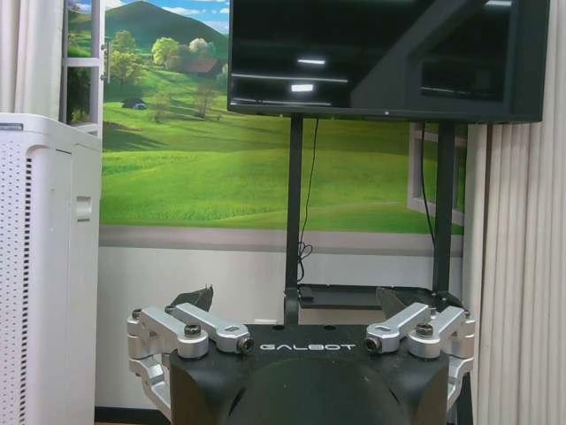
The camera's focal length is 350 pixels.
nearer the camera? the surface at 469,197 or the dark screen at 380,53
The dark screen at 380,53

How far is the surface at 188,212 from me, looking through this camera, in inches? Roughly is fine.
51 in

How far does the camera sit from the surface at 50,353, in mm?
845 mm

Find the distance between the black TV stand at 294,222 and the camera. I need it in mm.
1146 mm

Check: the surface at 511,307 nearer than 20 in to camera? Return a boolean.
False

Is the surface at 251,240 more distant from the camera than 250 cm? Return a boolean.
False

